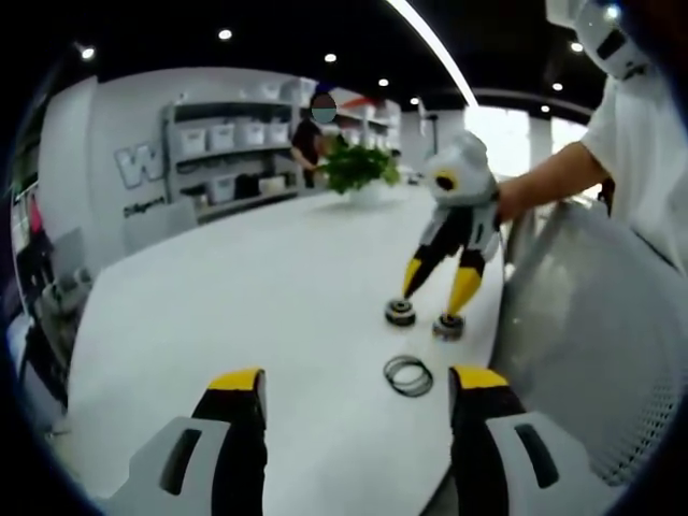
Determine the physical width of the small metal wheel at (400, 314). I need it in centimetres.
approximately 3.8 cm
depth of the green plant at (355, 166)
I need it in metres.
approximately 0.867 m
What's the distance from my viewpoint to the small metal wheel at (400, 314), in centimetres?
approximately 27.9 cm
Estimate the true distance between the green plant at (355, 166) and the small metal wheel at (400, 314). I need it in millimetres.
approximately 748 mm
